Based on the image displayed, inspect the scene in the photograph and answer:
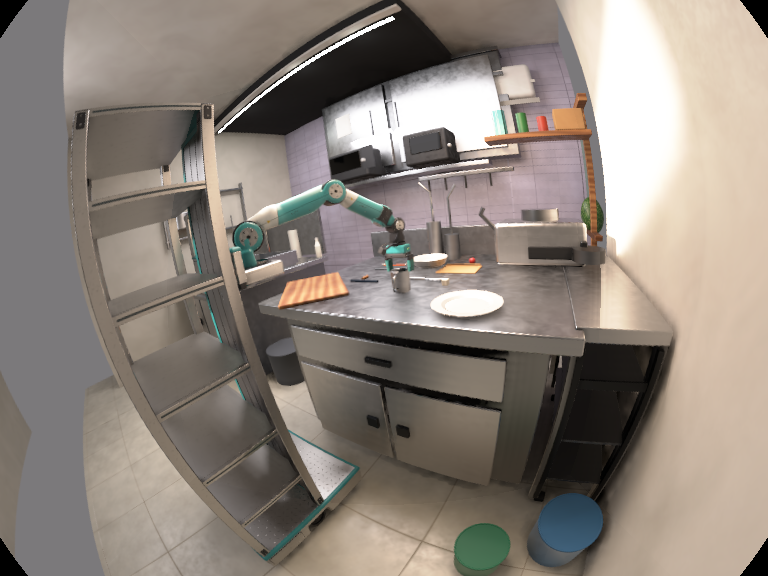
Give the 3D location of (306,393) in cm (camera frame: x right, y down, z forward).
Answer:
(-61.3, 83.4, 201.7)

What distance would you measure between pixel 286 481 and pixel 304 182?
4.11m

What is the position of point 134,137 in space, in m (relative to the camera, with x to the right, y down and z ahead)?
(-0.714, -0.431, 0.472)

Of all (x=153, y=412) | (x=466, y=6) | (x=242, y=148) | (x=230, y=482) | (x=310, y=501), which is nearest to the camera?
(x=153, y=412)

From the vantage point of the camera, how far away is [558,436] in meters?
0.73

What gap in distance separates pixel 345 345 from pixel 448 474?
77.8 centimetres

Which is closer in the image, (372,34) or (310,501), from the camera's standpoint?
(310,501)

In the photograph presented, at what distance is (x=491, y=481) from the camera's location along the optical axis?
1048 mm

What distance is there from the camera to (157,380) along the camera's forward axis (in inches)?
24.37

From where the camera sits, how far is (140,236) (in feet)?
7.59

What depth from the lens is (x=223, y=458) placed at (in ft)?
2.09

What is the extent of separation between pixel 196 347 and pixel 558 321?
4.043ft

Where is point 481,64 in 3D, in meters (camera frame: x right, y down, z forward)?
(0.969, -2.222, 1.991)

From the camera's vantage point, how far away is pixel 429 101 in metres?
2.42

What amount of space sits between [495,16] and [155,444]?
14.680ft

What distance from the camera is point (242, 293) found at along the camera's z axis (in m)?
2.02

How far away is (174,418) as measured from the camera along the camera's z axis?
2.633 ft

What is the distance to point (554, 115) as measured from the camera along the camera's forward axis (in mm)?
1369

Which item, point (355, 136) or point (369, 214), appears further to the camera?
point (355, 136)

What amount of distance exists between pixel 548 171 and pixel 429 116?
1351mm

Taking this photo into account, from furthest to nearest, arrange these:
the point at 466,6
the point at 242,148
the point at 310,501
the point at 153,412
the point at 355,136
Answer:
the point at 242,148
the point at 355,136
the point at 466,6
the point at 310,501
the point at 153,412

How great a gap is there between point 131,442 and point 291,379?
158.3 cm

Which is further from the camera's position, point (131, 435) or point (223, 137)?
point (223, 137)
